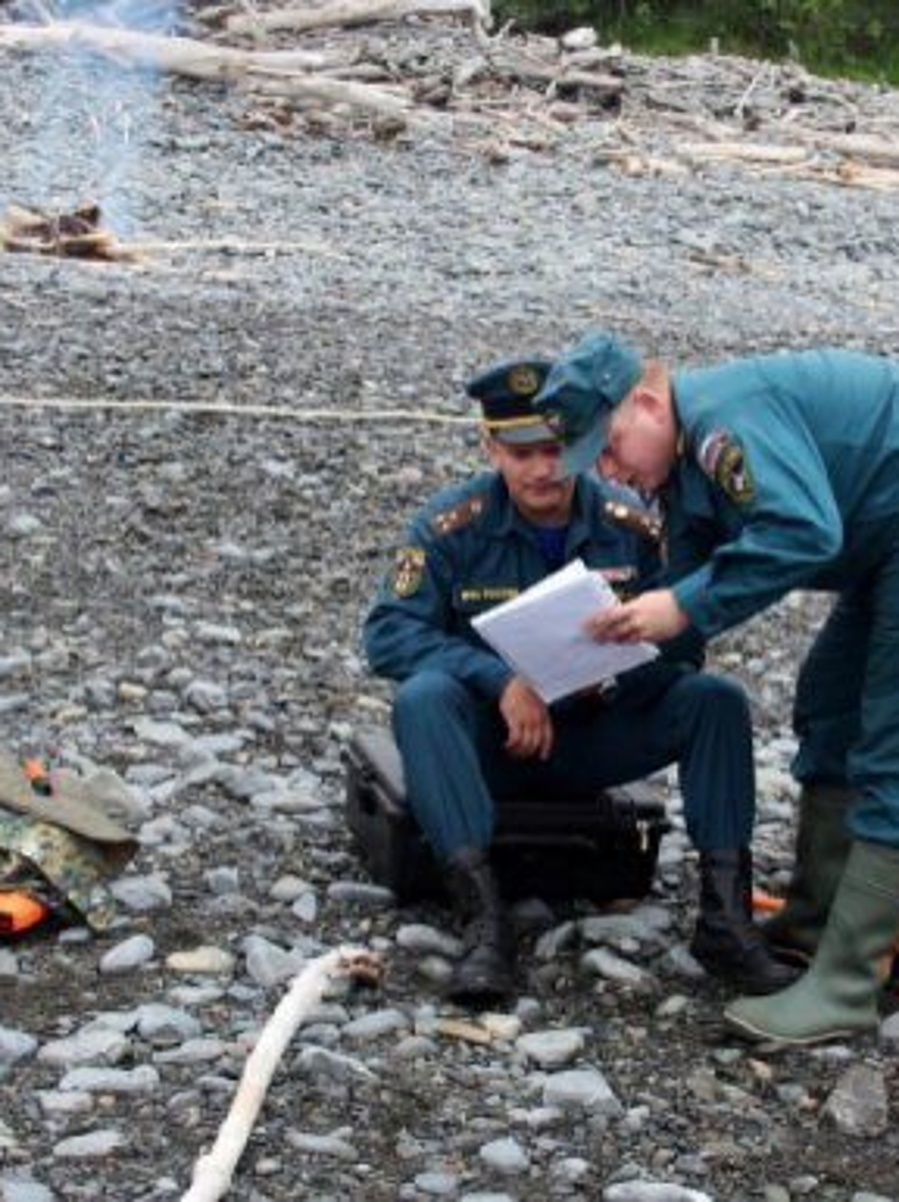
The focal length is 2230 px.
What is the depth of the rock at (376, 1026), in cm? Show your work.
Endpoints: (344, 1033), (405, 1016)
True size: about 13.7 cm
Apparent size = sqrt((405 - 344)^2 + (1033 - 1016)^2) = 63 px
Depth = focal length * true size / apparent size = 2230 * 13.7 / 63 = 484.9 cm
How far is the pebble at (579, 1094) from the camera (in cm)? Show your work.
Endpoints: (540, 1096), (618, 1101)
True size: about 16.1 cm
Apparent size = sqrt((618 - 540)^2 + (1101 - 1096)^2) = 78 px
Depth = focal length * true size / apparent size = 2230 * 16.1 / 78 = 460.3 cm
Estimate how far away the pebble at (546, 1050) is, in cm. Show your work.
Endpoints: (514, 1044), (586, 1040)
True size: about 15.5 cm
Apparent size = sqrt((586 - 514)^2 + (1044 - 1040)^2) = 72 px
Depth = focal length * true size / apparent size = 2230 * 15.5 / 72 = 480.1 cm
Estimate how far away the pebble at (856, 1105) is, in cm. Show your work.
Endpoints: (859, 1064), (859, 1137)
True size: about 15.2 cm
Apparent size = 1137 - 1064 = 73 px
Depth = focal length * true size / apparent size = 2230 * 15.2 / 73 = 464.3 cm
